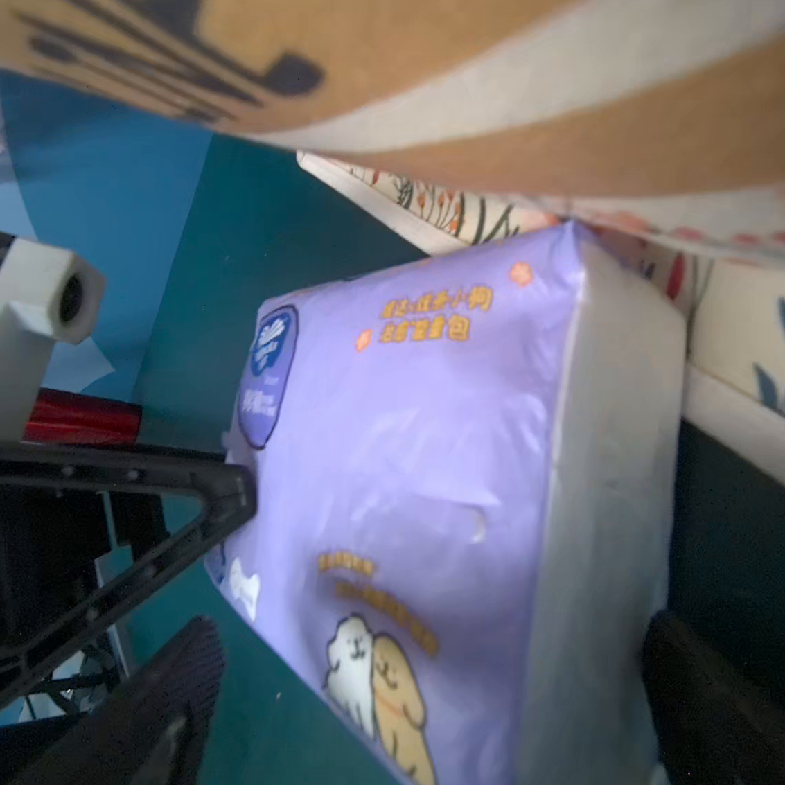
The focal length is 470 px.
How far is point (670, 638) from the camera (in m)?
0.086
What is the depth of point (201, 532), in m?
0.135
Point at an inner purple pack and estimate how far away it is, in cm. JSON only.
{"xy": [402, 429], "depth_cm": 10.1}
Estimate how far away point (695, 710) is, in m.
0.079
